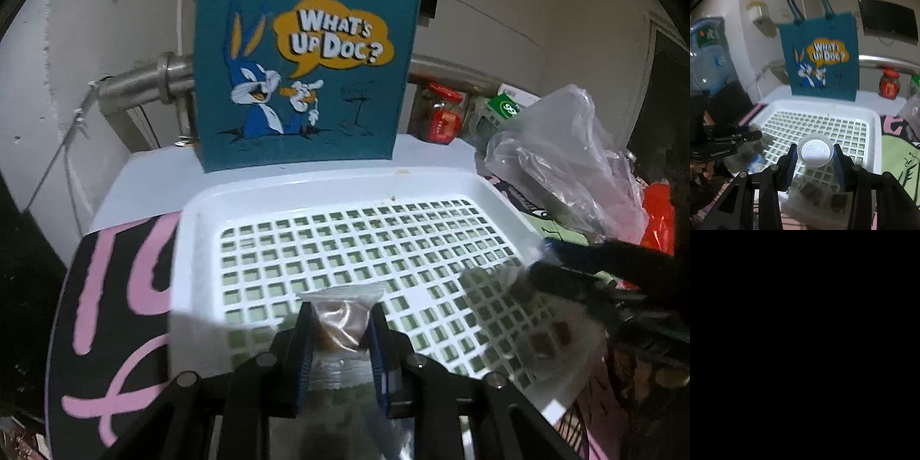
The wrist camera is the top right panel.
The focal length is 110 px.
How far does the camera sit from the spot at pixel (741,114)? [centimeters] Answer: It's roughly 51.0 cm from the lens.
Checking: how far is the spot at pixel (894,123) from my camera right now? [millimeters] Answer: The spot at pixel (894,123) sits about 212 mm away.
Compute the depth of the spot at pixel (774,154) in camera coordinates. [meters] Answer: 0.216 m from the camera.
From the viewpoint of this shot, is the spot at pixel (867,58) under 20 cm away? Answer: no
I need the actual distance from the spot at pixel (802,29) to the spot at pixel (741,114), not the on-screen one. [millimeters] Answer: Best guess: 489 mm.
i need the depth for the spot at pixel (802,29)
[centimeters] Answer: I'd say 28.6 cm.
